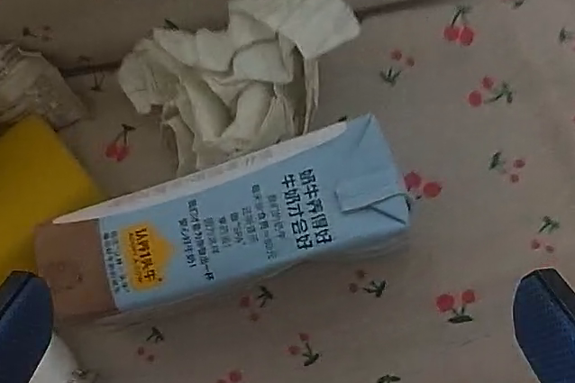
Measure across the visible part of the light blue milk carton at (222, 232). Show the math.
True span ≈ 3.4 cm
Edge pixels: (202, 171), (240, 283)
Apparent span = √((240 - 202)² + (283 - 171)²) = 118 px
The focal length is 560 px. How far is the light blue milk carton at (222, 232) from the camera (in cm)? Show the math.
Distance from the camera = focal length · true span / apparent span = 560 · 3.4 / 118 = 16.1 cm
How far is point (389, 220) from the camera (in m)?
0.14
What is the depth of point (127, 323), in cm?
19.9
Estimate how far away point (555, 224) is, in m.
0.18
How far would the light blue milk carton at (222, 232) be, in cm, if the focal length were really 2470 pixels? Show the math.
Distance from the camera = focal length · true span / apparent span = 2470 · 3.4 / 118 = 71.2 cm
